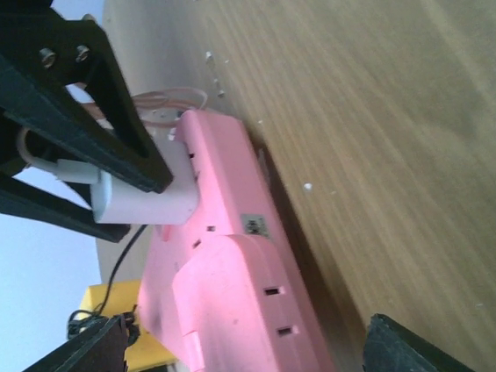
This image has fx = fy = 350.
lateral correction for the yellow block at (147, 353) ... left
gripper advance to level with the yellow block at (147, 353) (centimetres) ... 9.0
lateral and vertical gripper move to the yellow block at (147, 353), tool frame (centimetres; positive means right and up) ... (-6.1, -10.4)
